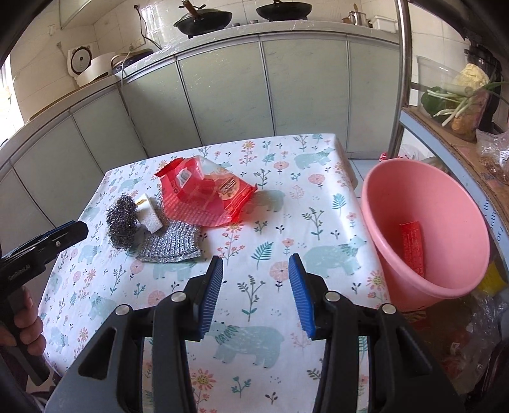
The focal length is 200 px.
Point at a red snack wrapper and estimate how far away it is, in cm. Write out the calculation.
Position in the image: (204, 193)
Opposite edges: (183, 222), (216, 164)
Size in pixels = √((216 − 183)² + (222 − 164)²) = 67 px
Actual size ≈ 7.8 cm
Depth = focal length × actual size ÷ size in pixels = 200 × 7.8 ÷ 67 = 23.3 cm
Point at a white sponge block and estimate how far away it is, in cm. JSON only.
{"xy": [149, 216], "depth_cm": 22.3}
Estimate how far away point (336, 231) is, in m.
0.19
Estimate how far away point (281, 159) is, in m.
0.30
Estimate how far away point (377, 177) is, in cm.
23.3
